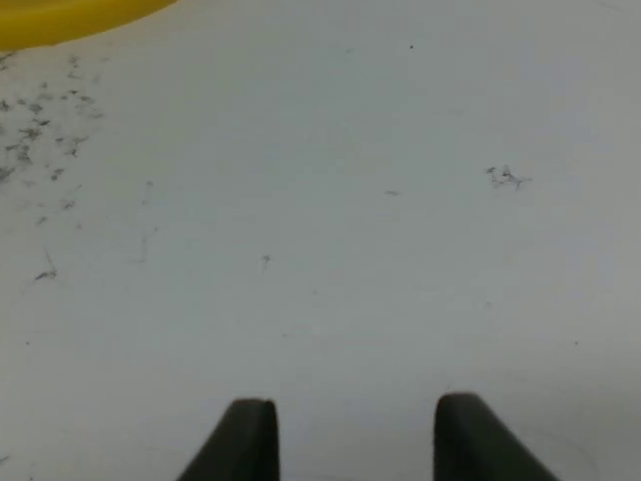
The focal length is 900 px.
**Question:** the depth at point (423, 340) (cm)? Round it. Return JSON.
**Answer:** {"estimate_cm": 27}

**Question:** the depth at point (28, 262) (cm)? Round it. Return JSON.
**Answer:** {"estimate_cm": 31}

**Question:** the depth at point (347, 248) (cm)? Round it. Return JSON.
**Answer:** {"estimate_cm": 30}

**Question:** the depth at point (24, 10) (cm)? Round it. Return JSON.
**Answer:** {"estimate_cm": 39}

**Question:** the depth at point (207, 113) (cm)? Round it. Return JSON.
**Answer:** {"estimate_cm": 36}

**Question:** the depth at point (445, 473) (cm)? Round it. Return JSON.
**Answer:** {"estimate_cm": 11}

